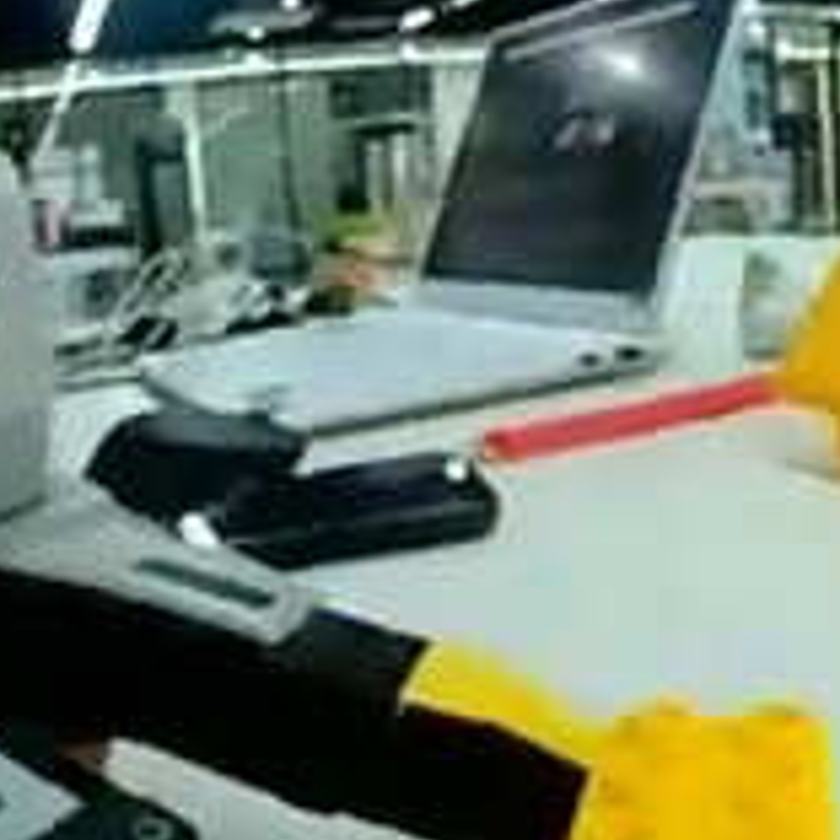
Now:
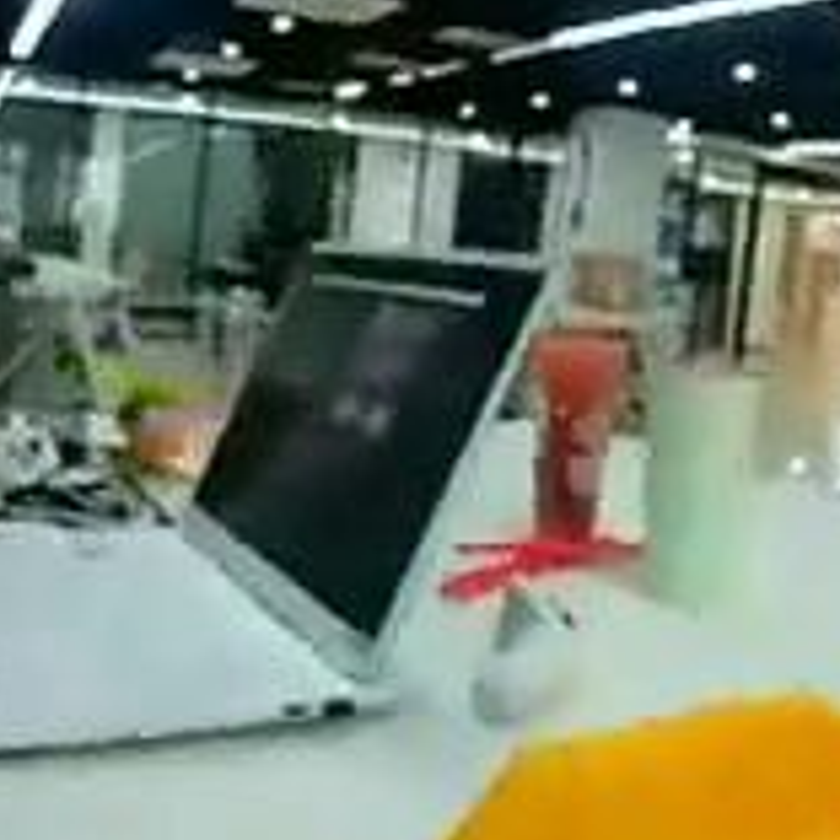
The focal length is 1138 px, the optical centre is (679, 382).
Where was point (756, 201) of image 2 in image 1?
[834, 64]
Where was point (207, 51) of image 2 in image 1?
[267, 6]
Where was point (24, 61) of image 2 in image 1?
[86, 53]
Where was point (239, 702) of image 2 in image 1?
[537, 364]
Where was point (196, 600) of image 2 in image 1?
[456, 331]
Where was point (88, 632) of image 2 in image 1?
[369, 362]
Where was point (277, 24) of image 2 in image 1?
out of view
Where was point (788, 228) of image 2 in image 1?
out of view
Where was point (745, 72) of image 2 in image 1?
out of view
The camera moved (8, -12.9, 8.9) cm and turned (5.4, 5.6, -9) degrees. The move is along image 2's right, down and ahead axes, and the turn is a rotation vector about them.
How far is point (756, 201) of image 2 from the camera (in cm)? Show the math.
In image 1: (834, 64)
Lens distortion: too large to triangulate
Estimated depth ≈ 506.8 cm
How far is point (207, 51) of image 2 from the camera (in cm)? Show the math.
In image 1: (267, 6)
Lens distortion: too large to triangulate
Estimated depth ≈ 502.9 cm
